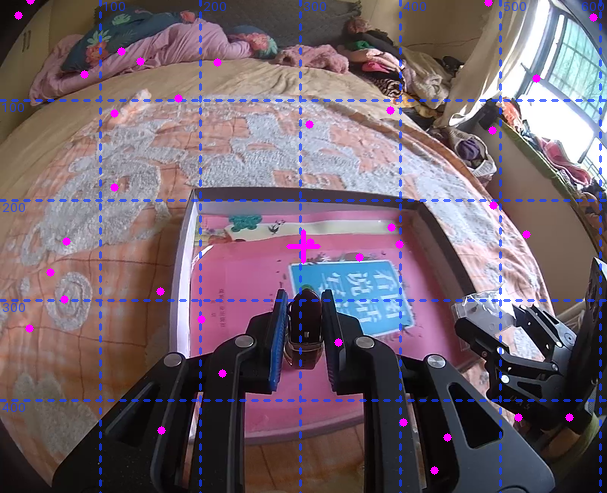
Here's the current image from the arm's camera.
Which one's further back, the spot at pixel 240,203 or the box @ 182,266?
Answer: The spot at pixel 240,203
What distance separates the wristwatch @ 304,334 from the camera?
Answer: Roughly 9.6cm
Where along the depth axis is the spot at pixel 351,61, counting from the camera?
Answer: Roughly 123.8cm
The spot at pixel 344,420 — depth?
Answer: Roughly 13.4cm
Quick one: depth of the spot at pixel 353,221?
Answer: Roughly 29.1cm
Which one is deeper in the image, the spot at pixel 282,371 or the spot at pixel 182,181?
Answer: The spot at pixel 182,181
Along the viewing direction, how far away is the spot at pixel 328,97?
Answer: Roughly 67.1cm
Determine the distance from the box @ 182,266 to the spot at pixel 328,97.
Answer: Roughly 72.8cm
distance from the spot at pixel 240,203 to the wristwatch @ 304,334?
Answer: Roughly 18.5cm
